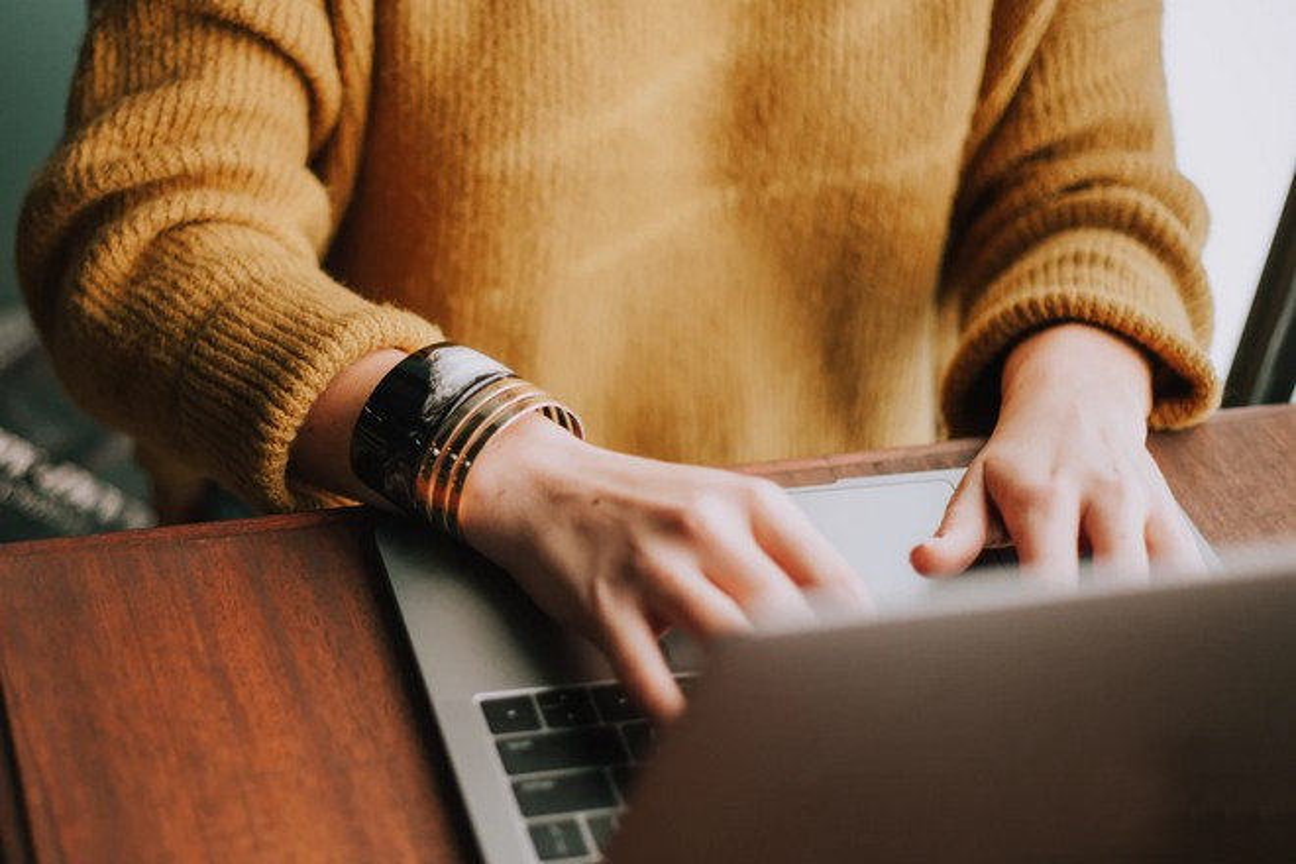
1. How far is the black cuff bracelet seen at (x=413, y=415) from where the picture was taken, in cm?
70.2 cm
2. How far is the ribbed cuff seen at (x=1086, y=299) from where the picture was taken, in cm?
82.9 cm
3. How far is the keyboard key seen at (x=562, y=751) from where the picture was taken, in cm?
61.0 cm
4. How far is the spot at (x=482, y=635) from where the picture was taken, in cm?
65.2 cm
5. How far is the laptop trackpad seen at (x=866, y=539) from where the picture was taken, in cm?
72.0 cm
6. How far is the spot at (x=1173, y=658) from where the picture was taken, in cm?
49.3 cm
